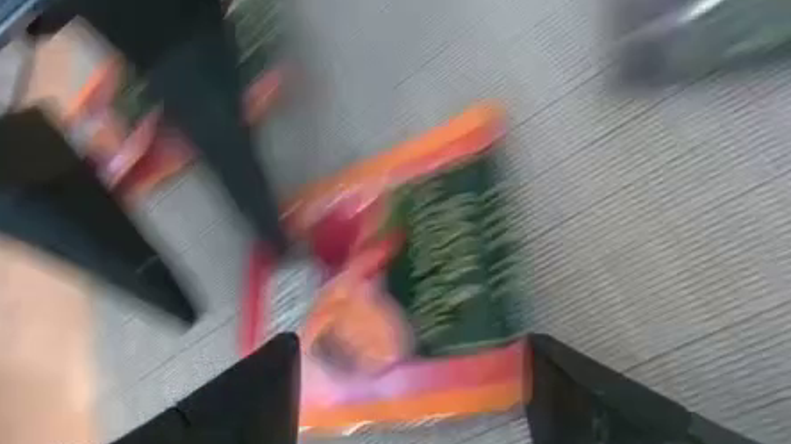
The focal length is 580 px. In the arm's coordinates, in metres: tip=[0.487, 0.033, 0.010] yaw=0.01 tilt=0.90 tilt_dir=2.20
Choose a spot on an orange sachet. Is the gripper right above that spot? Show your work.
Orange sachet: pixel (408, 295)
Going straight down, the gripper lands at: (440, 380)
Error right in the image ≈ -0.006 m
Error up in the image ≈ 0.018 m
Image right, in the arm's axes = (cos(yaw), sin(yaw)) = (cos(0.01), sin(0.01)) = (1.000, 0.010)
Image up, in the arm's axes = (-sin(yaw), cos(yaw)) = (-0.010, 1.000)
Move = error right * image right + error up * image up = -0.006 * (1.000, 0.010) + 0.018 * (-0.010, 1.000) = (-0.006, 0.018) m
New position = tip + move = (0.487, 0.033) + (-0.006, 0.018) = (0.481, 0.051) m
Length of the move = sqrt((-0.006)^2 + 0.018^2) = 0.019 m
Lined up (within 0.02 m)? 0.019 < 0.02, so yes
